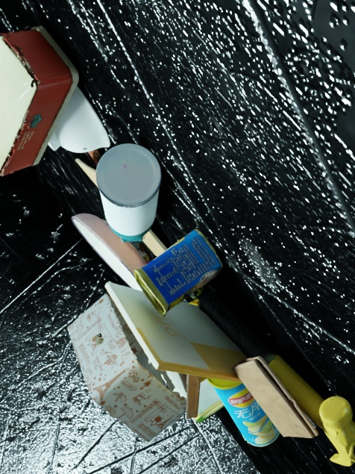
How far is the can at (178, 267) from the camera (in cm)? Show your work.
Edge pixels: (146, 295), (213, 248)
Real size parallel to the image plane ≈ 9.3 cm
Size in pixels = √((213 - 146)² + (295 - 248)²) = 82 px
Focal length ≈ 680 px
Distance from the camera = focal length × real size / size in pixels = 680 × 9.3 / 82 = 77.1 cm
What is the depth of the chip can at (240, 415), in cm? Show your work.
Edge pixels: (220, 379), (266, 446)
Real size parallel to the image plane ≈ 12.8 cm
Size in pixels = √((266 - 220)² + (446 - 379)²) = 81 px
Distance from the camera = focal length × real size / size in pixels = 680 × 12.8 / 81 = 107.5 cm
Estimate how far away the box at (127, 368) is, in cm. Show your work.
Edge pixels: (78, 316), (162, 431)
Real size parallel to the image plane ≈ 19.5 cm
Size in pixels = √((162 - 78)² + (431 - 316)²) = 142 px
Distance from the camera = focal length × real size / size in pixels = 680 × 19.5 / 142 = 93.4 cm
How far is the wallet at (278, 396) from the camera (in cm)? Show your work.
Edge pixels: (246, 358), (308, 438)
Real size parallel to the image plane ≈ 11.0 cm
Size in pixels = √((308 - 246)² + (438 - 358)²) = 101 px
Distance from the camera = focal length × real size / size in pixels = 680 × 11.0 / 101 = 74.1 cm
